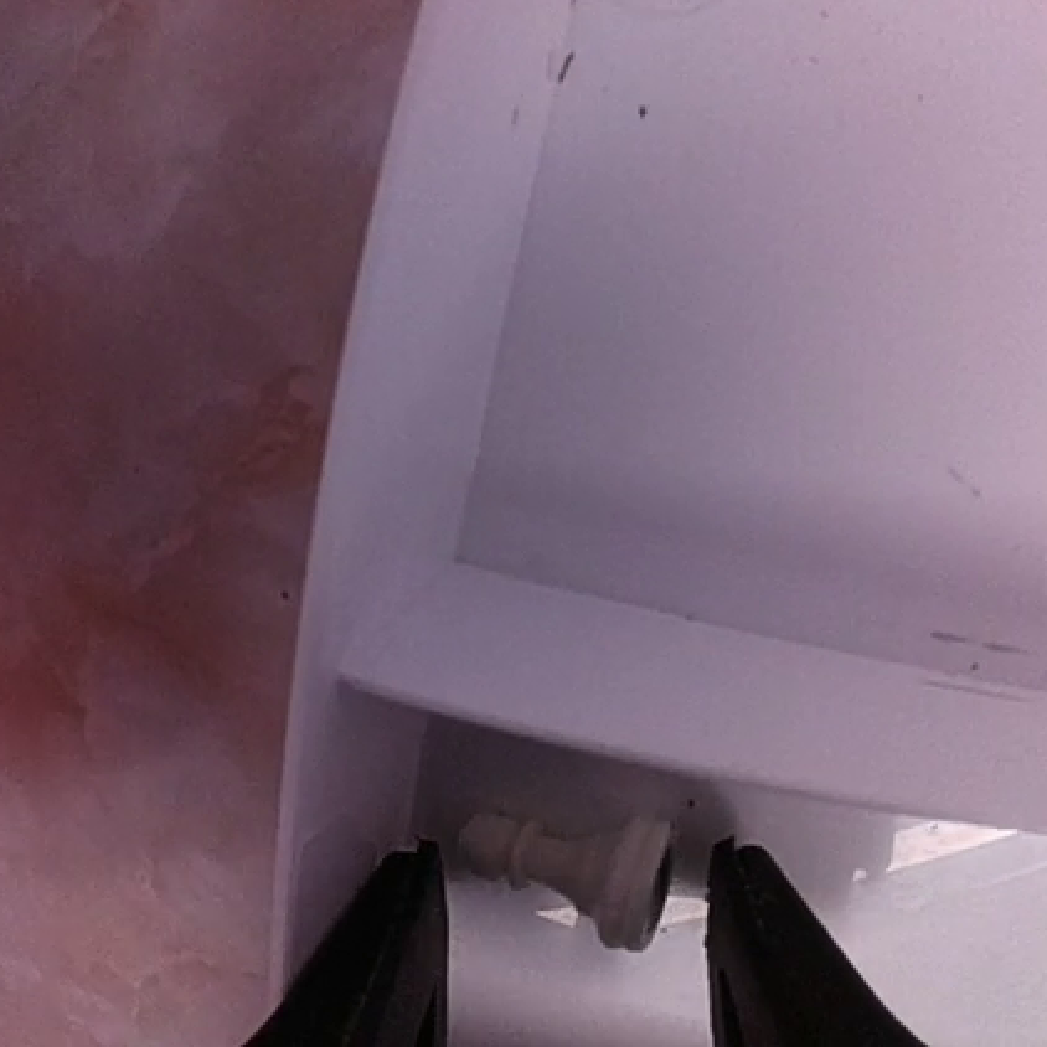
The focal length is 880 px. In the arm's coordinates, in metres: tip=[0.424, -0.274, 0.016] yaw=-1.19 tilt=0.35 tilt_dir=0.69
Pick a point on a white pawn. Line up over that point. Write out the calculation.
White pawn: pixel (614, 874)
Where the gripper would land: (575, 883)
Error right in the picture ≈ 0.005 m
Error up in the picture ≈ 0.002 m
Picture right, in the arm's axes = (cos(yaw), sin(yaw)) = (cos(-1.19), sin(-1.19)) = (0.372, -0.928)
Picture up, in the arm's axes = (-sin(yaw), cos(yaw)) = (0.928, 0.372)
Move = error right × picture right + error up × picture up = 0.005 × (0.372, -0.928) + 0.002 × (0.928, 0.372) = (0.004, -0.004) m
Goal = tip + move = (0.424, -0.274) + (0.004, -0.004) = (0.428, -0.278) m
Length of the move = √(0.004² + (-0.004)²) = 0.006 m
Lined up to begin with (within 0.02 m)? 0.006 < 0.02, so yes
